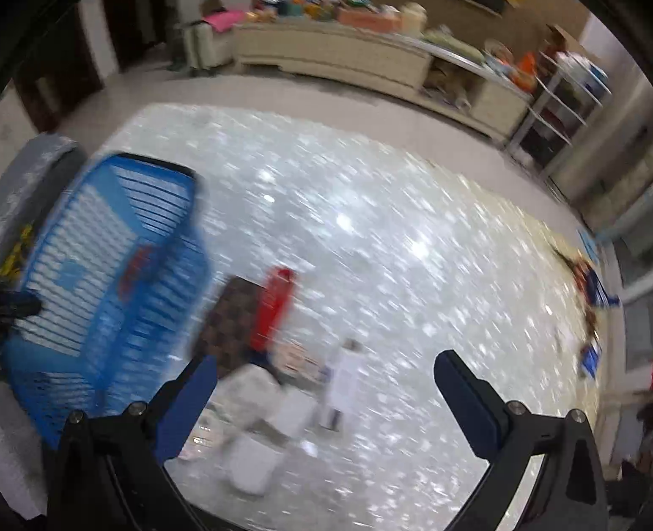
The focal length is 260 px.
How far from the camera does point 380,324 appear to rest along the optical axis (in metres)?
0.277

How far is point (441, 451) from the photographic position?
0.709 feet

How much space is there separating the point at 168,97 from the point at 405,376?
203.7 cm

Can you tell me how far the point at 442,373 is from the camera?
9.5cm

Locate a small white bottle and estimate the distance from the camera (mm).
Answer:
[345, 378], 239 mm

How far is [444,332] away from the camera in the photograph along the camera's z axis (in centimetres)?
27.7

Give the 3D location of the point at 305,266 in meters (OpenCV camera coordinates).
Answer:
(-0.024, 0.001, 0.299)

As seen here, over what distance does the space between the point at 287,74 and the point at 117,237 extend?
165.2 cm

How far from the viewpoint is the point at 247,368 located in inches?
8.75

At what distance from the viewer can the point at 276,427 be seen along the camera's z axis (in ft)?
0.664

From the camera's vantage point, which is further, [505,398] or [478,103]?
[478,103]

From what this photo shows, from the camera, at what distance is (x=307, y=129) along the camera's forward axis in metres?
0.410

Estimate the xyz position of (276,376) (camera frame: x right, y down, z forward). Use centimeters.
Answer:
(-4.7, 10.4, 22.6)

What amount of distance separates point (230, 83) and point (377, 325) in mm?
1792

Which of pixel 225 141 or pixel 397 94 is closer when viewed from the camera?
pixel 225 141

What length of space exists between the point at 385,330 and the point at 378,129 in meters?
1.216

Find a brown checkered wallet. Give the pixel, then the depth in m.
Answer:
(227, 323), 0.244 m

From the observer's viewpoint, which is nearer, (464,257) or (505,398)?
(505,398)

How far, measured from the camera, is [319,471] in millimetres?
204

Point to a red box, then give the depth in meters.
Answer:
(273, 303), 0.256 meters
